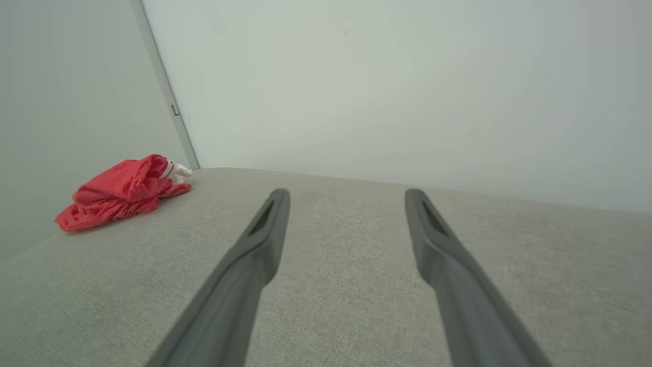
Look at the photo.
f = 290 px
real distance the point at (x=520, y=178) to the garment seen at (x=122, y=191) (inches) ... 27.4
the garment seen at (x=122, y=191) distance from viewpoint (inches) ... 17.9
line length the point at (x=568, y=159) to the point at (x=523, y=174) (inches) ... 3.0
